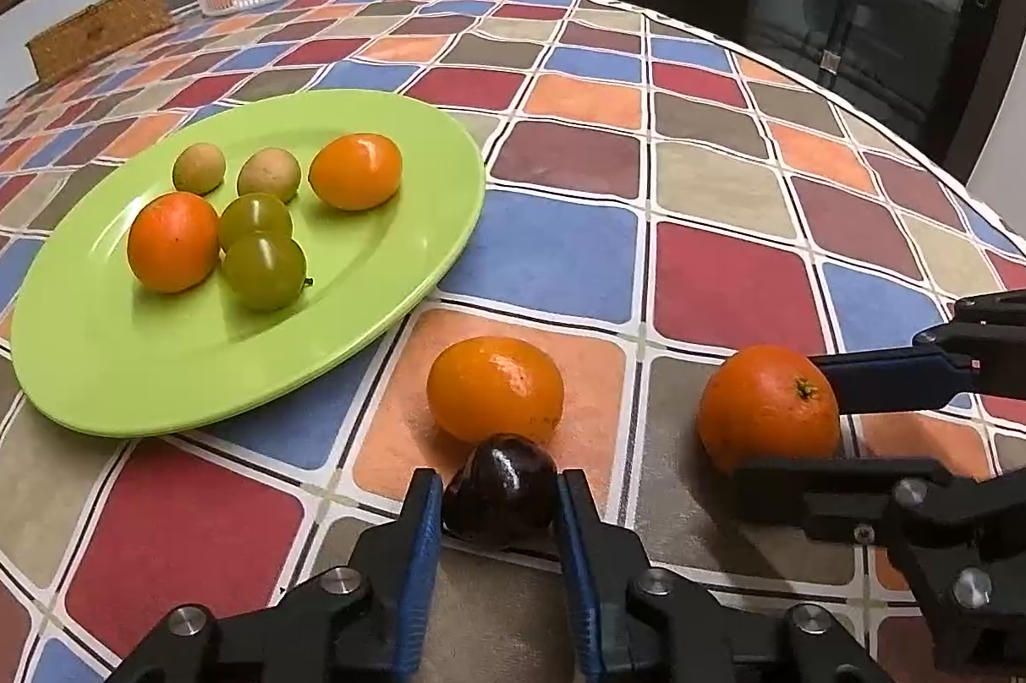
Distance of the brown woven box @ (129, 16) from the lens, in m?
0.533 metres
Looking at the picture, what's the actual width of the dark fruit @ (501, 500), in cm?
2.5 centimetres
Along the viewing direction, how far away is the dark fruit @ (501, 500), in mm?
108 millimetres
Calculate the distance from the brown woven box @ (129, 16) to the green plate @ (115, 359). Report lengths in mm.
790 millimetres
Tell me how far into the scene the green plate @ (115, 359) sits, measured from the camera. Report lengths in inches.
5.8 inches
